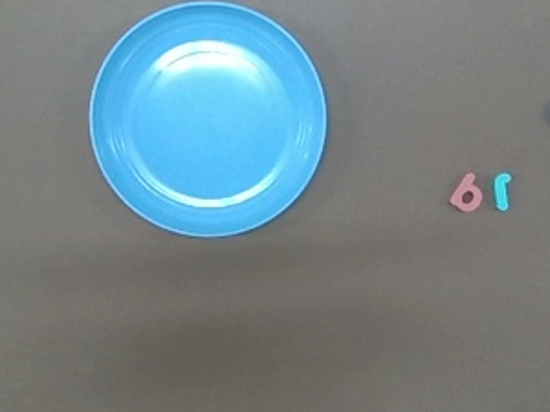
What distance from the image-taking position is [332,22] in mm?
604

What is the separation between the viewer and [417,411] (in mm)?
667

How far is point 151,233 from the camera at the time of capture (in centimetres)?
62.9

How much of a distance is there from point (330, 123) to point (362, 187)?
0.063 meters

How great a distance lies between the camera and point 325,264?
640 mm

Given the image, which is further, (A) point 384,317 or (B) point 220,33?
(A) point 384,317

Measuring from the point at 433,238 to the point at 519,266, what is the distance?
0.274 feet

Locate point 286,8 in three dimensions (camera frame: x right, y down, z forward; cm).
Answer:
(1.0, -17.0, 60.0)

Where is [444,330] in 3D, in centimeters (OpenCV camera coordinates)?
(15.4, 11.2, 65.5)

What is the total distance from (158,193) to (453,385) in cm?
32.2

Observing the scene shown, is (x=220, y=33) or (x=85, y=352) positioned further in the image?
(x=85, y=352)

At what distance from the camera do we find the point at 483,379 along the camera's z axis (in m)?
0.665

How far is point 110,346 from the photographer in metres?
0.645

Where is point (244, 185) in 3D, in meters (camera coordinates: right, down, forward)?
(-0.027, -0.018, 0.619)

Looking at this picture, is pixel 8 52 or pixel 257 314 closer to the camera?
pixel 8 52

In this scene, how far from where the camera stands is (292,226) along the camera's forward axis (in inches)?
24.91

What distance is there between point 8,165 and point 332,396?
1.170 ft

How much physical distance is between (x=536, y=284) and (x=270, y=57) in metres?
0.315

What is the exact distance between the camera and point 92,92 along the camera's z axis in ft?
1.901

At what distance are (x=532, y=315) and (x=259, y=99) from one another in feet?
1.039

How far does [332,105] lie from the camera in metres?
0.616
